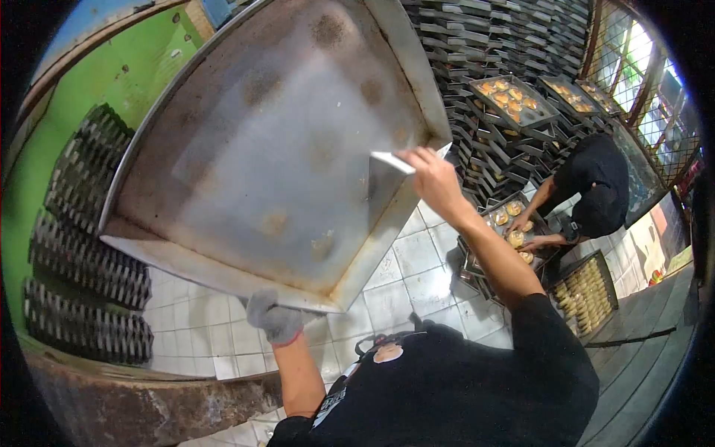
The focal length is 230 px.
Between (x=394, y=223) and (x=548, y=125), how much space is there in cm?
130.7

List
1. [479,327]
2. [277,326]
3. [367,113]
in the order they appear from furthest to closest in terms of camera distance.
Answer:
1. [479,327]
2. [367,113]
3. [277,326]

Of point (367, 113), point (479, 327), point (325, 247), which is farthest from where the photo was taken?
point (479, 327)

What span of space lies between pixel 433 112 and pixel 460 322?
1.355 m

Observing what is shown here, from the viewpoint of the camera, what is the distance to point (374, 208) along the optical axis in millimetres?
469

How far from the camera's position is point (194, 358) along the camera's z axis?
156.8 centimetres

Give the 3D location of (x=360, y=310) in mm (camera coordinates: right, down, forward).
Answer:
(22, 552, 1458)

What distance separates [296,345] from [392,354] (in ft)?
0.559

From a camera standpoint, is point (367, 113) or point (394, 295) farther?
point (394, 295)

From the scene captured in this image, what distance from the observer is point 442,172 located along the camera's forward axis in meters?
0.370

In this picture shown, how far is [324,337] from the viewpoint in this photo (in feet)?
4.945

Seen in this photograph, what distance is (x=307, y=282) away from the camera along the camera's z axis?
1.365ft

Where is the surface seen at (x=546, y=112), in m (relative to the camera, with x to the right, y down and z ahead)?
(1.161, -0.699, 0.930)

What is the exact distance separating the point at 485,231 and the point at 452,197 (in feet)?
0.277

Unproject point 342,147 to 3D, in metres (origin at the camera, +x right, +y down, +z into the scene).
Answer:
(-0.023, -0.126, 0.351)

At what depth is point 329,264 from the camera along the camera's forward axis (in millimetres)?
442

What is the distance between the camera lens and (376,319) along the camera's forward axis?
1499 millimetres

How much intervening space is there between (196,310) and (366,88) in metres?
2.415

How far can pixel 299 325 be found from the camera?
34.1 cm

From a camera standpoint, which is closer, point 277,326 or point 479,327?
point 277,326

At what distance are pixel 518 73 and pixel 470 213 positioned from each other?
1.872 meters

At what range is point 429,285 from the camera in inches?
58.93
